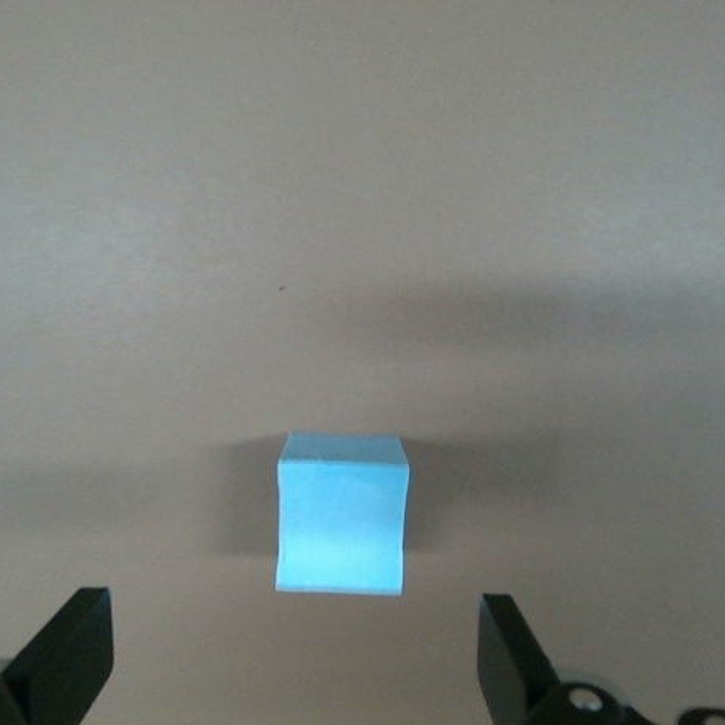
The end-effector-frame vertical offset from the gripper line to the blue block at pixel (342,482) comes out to 1.3 cm up.
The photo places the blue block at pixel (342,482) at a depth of 27.8 cm.
